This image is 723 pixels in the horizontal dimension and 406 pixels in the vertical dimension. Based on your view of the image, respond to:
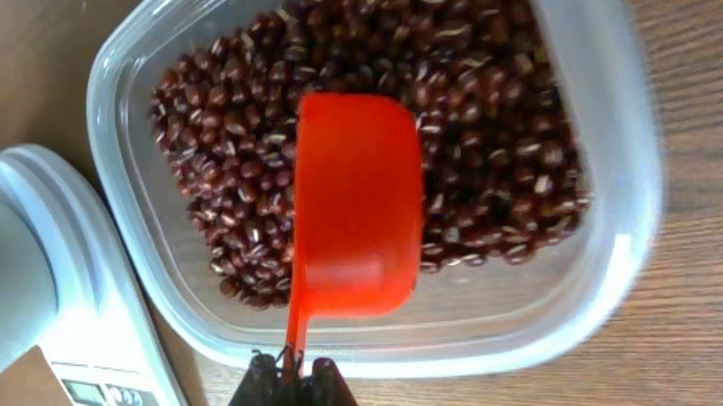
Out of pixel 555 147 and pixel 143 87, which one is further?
pixel 143 87

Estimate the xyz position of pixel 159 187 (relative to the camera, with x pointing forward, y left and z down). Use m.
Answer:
(0.185, 0.075, -0.006)

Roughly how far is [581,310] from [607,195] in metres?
0.025

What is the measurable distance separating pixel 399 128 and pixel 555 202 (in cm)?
4.6

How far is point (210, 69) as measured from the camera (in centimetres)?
16.7

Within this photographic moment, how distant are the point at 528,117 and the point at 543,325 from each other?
53 mm

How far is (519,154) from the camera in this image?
14.0cm

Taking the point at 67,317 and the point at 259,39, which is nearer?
the point at 259,39

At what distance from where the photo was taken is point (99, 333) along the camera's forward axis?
328 millimetres

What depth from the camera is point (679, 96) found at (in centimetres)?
15.2

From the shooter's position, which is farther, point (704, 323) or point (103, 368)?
point (103, 368)

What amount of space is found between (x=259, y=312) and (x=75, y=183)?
193 mm

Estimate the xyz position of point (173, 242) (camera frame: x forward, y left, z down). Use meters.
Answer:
(0.186, 0.070, 0.015)

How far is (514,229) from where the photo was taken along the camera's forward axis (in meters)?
0.142

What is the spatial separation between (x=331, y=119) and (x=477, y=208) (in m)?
0.054

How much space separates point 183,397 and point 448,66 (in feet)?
0.946

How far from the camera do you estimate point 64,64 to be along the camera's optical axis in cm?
30.0

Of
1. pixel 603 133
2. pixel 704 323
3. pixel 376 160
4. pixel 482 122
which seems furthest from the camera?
pixel 704 323

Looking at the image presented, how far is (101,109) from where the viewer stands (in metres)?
0.168

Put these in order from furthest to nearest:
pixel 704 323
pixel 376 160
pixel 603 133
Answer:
pixel 704 323
pixel 376 160
pixel 603 133

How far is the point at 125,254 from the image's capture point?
0.315 meters

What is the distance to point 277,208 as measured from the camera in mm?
168

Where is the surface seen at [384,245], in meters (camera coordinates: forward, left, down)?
(0.112, -0.005, 0.009)
